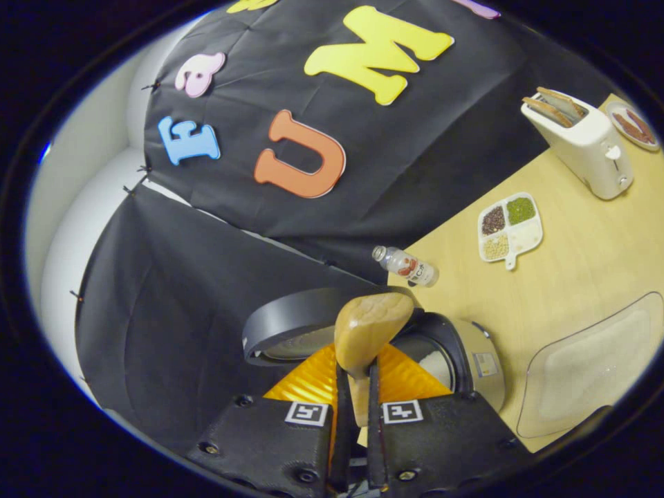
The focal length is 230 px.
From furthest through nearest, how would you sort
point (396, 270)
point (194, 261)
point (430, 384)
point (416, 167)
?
point (194, 261) > point (416, 167) > point (396, 270) > point (430, 384)

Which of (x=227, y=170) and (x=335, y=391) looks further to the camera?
(x=227, y=170)

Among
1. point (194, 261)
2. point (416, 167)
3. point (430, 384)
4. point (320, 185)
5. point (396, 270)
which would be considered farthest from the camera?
point (194, 261)

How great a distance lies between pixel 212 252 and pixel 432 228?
2.911 ft

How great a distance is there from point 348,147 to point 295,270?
57.4 cm

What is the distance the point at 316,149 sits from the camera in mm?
635

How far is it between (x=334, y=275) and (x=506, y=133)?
0.885m

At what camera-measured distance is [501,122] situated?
365 millimetres

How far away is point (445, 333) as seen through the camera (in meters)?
0.257

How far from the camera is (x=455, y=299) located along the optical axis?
465mm

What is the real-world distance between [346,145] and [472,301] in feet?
1.920

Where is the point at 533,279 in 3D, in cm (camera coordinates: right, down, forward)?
(37.3, 6.2, 28.4)

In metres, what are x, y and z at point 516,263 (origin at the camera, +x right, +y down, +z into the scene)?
(0.373, 0.033, 0.339)

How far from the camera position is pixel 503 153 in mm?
434

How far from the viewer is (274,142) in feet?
2.120

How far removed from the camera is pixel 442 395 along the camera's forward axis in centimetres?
6.2

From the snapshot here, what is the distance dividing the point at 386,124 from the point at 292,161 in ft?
1.088

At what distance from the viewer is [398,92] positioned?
0.428m

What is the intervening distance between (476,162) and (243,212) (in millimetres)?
875

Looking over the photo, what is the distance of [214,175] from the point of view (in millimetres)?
778

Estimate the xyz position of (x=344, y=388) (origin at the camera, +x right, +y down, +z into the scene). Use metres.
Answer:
(0.004, 0.074, 0.085)

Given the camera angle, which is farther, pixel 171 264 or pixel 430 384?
pixel 171 264
